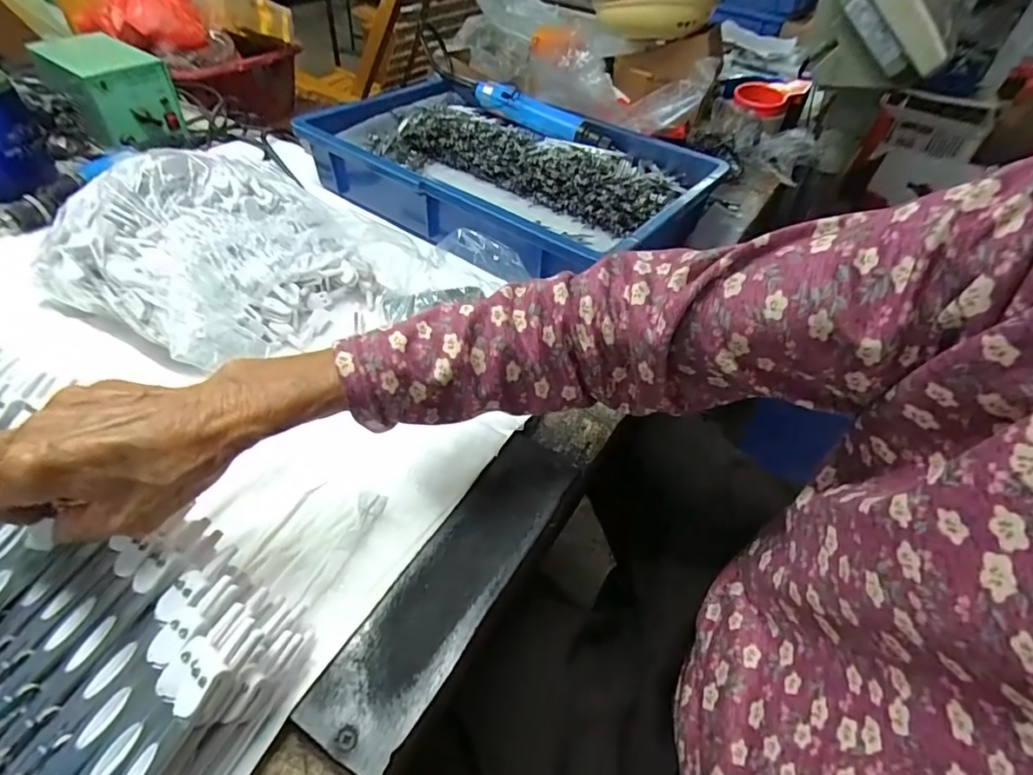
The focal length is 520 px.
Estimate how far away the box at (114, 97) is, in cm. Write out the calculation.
Edges: (27, 44), (184, 130)
Actual size ≈ 23.6 cm
Size in the image = √((184 - 27)² + (130 - 44)²) = 179 px
Depth = focal length × actual size / size in the image = 520 × 23.6 / 179 = 68.6 cm
